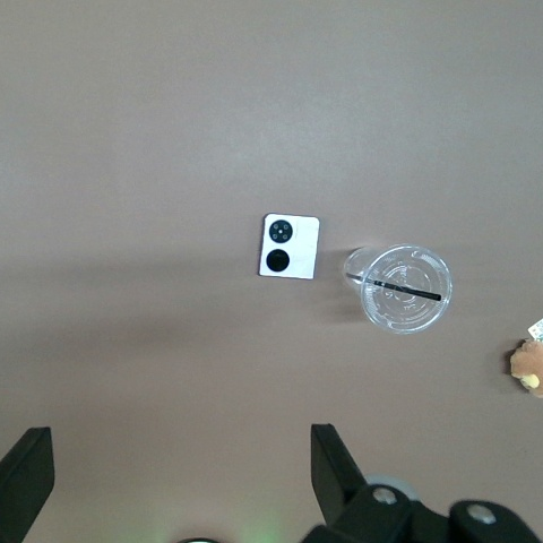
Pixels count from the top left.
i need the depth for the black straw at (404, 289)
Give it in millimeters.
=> 475 mm
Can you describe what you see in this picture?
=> Black gripper fingers are over a plain greyish-beige surface with a white device with two dark circles, a clear plastic cup with a black straw, and a brown plush-looking item at the right edge.
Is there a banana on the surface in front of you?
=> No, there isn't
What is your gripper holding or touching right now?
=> Nothing, it's empty
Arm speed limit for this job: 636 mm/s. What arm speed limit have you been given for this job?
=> The arm speed limit is 636 mm/s.
